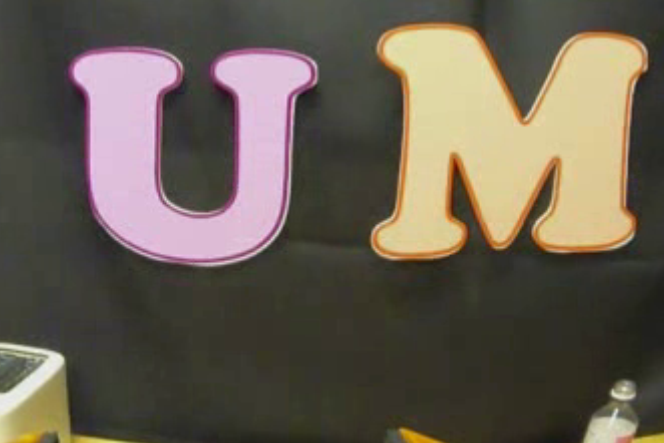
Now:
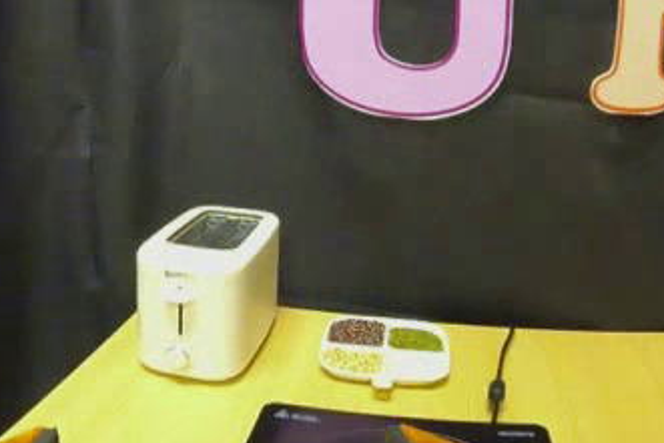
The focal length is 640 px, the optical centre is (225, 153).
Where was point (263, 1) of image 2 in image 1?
[54, 140]
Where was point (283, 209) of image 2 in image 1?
[69, 347]
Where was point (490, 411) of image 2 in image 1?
out of view
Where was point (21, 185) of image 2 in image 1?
out of view
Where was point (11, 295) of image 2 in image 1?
out of view
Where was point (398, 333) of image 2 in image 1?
out of view
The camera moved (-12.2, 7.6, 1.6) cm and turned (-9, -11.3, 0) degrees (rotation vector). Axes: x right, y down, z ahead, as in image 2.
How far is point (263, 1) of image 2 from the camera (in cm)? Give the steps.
Match in image 1: (54, 140)
Lens distortion: too large to triangulate
Depth by eye ≈ 83.7 cm
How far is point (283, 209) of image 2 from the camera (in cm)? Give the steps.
Match in image 1: (69, 347)
Lens distortion: too large to triangulate
Depth by eye ≈ 87.2 cm
